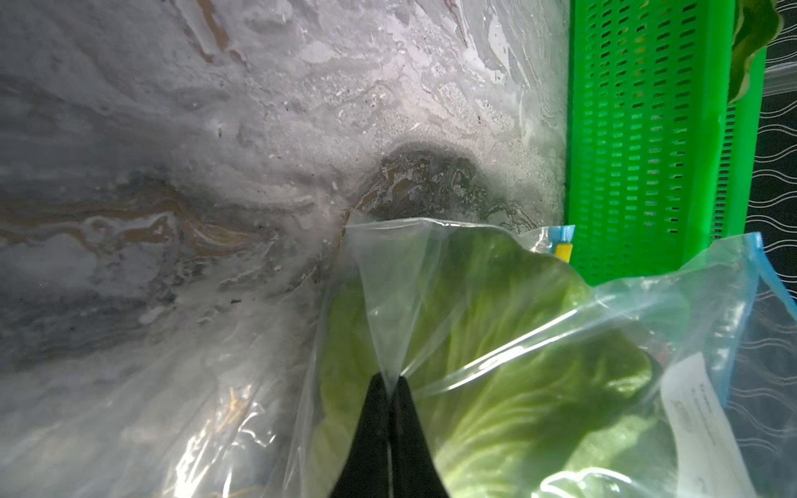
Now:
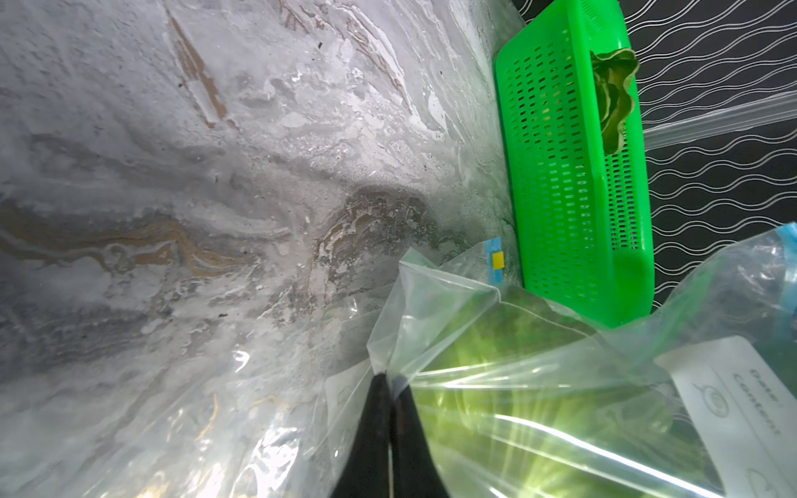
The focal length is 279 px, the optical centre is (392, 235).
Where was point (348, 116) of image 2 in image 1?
[387, 48]
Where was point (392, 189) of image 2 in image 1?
[438, 148]
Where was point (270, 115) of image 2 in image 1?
[285, 45]
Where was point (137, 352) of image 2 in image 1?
[137, 345]
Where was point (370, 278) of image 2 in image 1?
[409, 256]
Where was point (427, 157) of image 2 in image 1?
[482, 105]
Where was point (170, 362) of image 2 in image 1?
[177, 354]
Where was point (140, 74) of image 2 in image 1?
out of view
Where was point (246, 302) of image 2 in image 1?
[263, 286]
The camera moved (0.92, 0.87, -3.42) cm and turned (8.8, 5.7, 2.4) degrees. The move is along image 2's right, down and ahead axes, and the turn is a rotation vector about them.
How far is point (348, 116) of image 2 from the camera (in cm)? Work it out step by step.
In image 1: (387, 48)
Lens distortion: small, but non-square pixels can throw off triangulation
Estimated depth ≈ 19.2 cm
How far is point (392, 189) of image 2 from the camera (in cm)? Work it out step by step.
In image 1: (438, 148)
Lens distortion: small
With the camera's turn undone = (438, 148) rotated by (-8.8, -5.7, -2.4) degrees = (406, 193)
Disparity in x = 406 - 392 = 14 px
Pixels from centre = 406 - 392 = 14 px
Depth = (focal length * move right - pixels from centre * move ahead) / disparity = (279 * 0.92 - 14 * (-3.42)) / 14 = (256.68 - (-47.88)) / 14 = 304.56 / 14 = 21.8 cm
